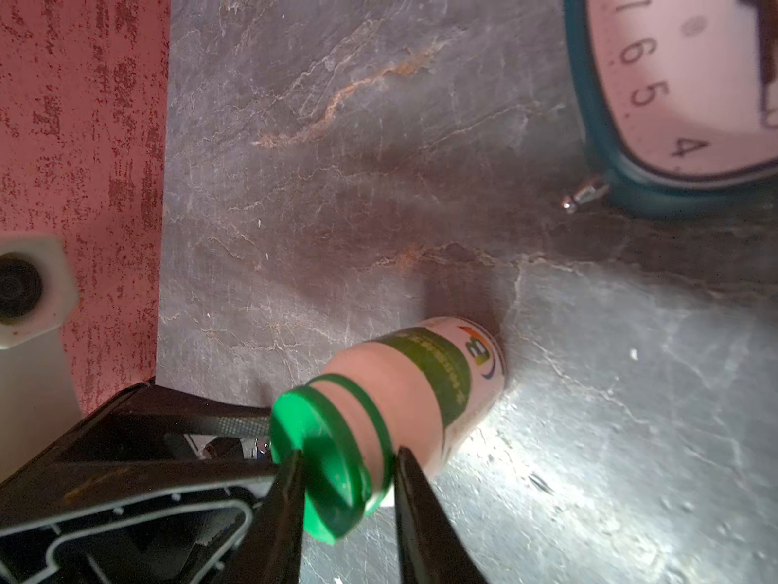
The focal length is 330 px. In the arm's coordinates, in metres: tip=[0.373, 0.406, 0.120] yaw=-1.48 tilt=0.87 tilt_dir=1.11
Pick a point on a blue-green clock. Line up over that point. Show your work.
Blue-green clock: pixel (696, 78)
Spot straight below the gripper: (342, 471)
Offset right in the image ≈ 0.068 m
Offset up in the image ≈ 0.096 m
Image right, in the arm's axes = (cos(yaw), sin(yaw)) = (cos(-1.48), sin(-1.48)) = (0.091, -0.996)
Image up, in the arm's axes = (-sin(yaw), cos(yaw)) = (0.996, 0.091)
Move = offset right × image right + offset up × image up = 0.068 × (0.091, -0.996) + 0.096 × (0.996, 0.091) = (0.102, -0.059) m
Goal = tip + move = (0.373, 0.406) + (0.102, -0.059) = (0.475, 0.347) m
Length of the move = √(0.102² + (-0.059)²) = 0.118 m
Lined up to begin with (within 0.02 m)? 0.118 ≥ 0.02, so no
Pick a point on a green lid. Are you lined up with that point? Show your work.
Green lid: pixel (310, 428)
Spot straight below the gripper: (342, 471)
Offset right in the image ≈ -0.003 m
Offset up in the image ≈ 0.014 m
Image right, in the arm's axes = (cos(yaw), sin(yaw)) = (cos(-1.48), sin(-1.48)) = (0.091, -0.996)
Image up, in the arm's axes = (-sin(yaw), cos(yaw)) = (0.996, 0.091)
Move = offset right × image right + offset up × image up = -0.003 × (0.091, -0.996) + 0.014 × (0.996, 0.091) = (0.014, 0.004) m
Goal = tip + move = (0.373, 0.406) + (0.014, 0.004) = (0.387, 0.410) m
Length of the move = √(0.014² + 0.004²) = 0.015 m
Lined up (within 0.02 m)? 0.015 < 0.02, so yes
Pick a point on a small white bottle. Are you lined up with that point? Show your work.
Small white bottle: pixel (407, 390)
Spot straight below the gripper: (342, 471)
Offset right in the image ≈ 0.010 m
Offset up in the image ≈ 0.020 m
Image right, in the arm's axes = (cos(yaw), sin(yaw)) = (cos(-1.48), sin(-1.48)) = (0.091, -0.996)
Image up, in the arm's axes = (-sin(yaw), cos(yaw)) = (0.996, 0.091)
Move = offset right × image right + offset up × image up = 0.010 × (0.091, -0.996) + 0.020 × (0.996, 0.091) = (0.021, -0.008) m
Goal = tip + move = (0.373, 0.406) + (0.021, -0.008) = (0.394, 0.398) m
Length of the move = √(0.021² + (-0.008)²) = 0.022 m
Lined up (within 0.02 m)? 0.022 ≥ 0.02, so no
